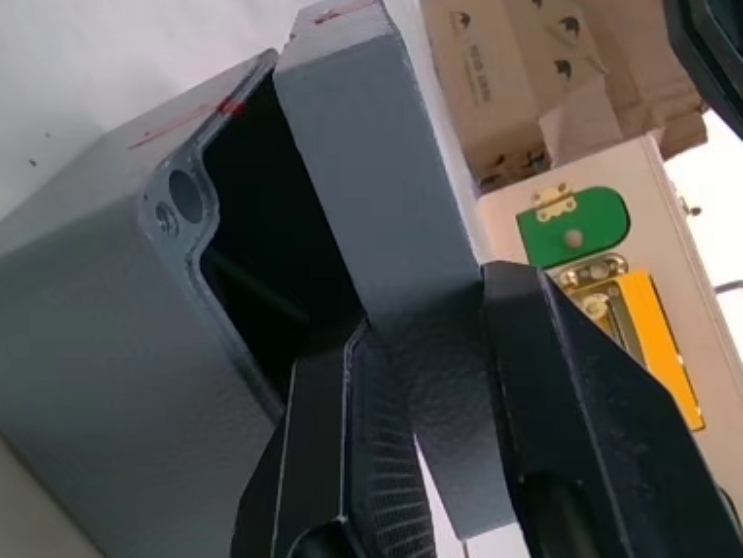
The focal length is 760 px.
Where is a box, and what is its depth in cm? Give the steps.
Pixel: (516, 53)
Edges: (441, 83), (587, 27)
Size in pixels = √((587 − 441)² + (83 − 27)²) = 156 px
True size ≈ 11.3 cm
Depth = focal length × true size / size in pixels = 760 × 11.3 / 156 = 55.1 cm
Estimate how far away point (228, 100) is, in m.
0.110
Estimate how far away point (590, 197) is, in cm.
50.2
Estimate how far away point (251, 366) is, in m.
0.095
